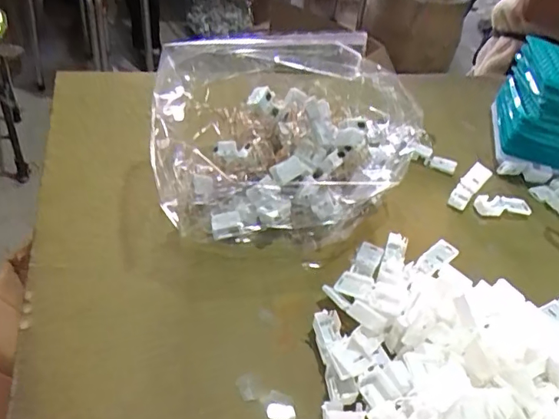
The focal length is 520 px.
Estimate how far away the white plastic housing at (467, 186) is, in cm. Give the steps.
Edges: (484, 166), (451, 207)
Real size ~ 5.4 cm
Apparent size = sqrt((484 - 451)**2 + (207 - 166)**2) = 53 px
Depth = focal length * real size / apparent size = 520 * 5.4 / 53 = 53.0 cm
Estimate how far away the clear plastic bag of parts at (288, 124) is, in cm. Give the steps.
Edges: (150, 136), (427, 138)
Real size ~ 25.4 cm
Apparent size = sqrt((427 - 150)**2 + (138 - 136)**2) = 277 px
Depth = focal length * real size / apparent size = 520 * 25.4 / 277 = 47.7 cm
